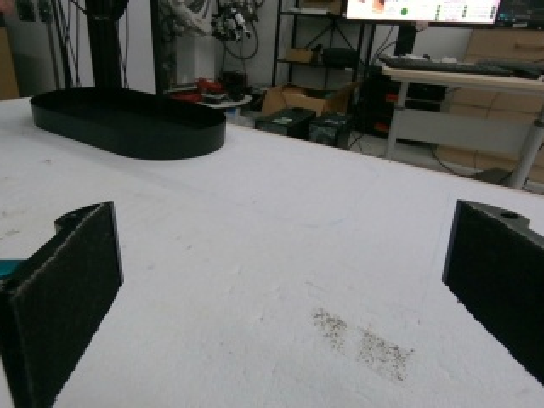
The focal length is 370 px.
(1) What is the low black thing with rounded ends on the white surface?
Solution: It is a shallow oval tray with a raised rim.
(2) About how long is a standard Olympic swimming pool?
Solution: 50 metres
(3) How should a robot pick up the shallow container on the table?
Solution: Grip its rim and lift it level.
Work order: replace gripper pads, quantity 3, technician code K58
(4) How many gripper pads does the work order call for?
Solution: 3 gripper pads
(5) Along the viewing direction, how far away is point [177, 116]?
Solution: 21 inches
(6) depth from camera for point [291, 96]
Solution: 105 inches
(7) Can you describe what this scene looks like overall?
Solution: A robot gripper's two dark jaws reach in over a mostly clear, pale work surface with some scuffs and dark marks. Behind it is a cluttered workshop or lab, with shelving, a cardboard box, cables and a desk with a lit screen.
(8) The black oval tray at pixel [130, 121]: less than 10 inches from camera?
Solution: no
(9) Please tell me the depth of point [17, 208] as seen from the camera.
Solution: 11 inches
